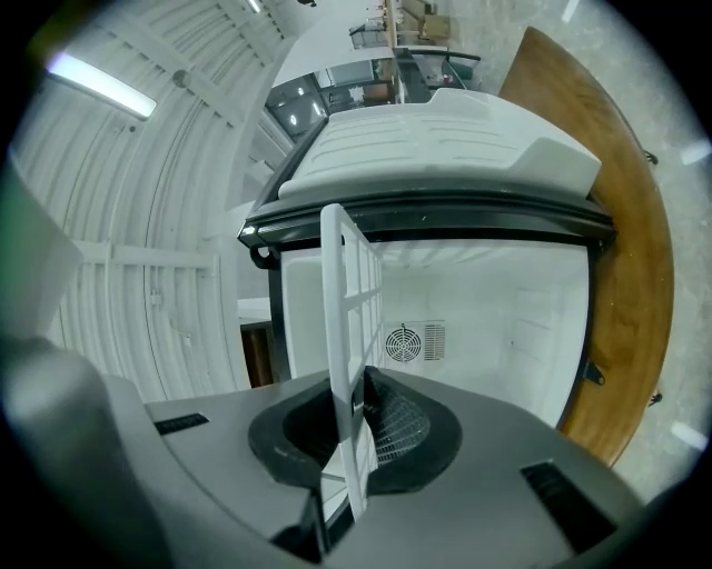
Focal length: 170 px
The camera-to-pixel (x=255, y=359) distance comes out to 68.5 inches.
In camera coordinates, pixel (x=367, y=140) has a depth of 8.1 inches.
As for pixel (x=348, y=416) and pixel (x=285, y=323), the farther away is pixel (x=285, y=323).
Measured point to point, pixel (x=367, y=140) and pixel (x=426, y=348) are 16.9 inches apart.
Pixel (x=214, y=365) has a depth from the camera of 52.1 inches.
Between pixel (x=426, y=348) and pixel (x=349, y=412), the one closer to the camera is pixel (x=349, y=412).
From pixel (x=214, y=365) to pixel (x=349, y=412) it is 81.9 inches.
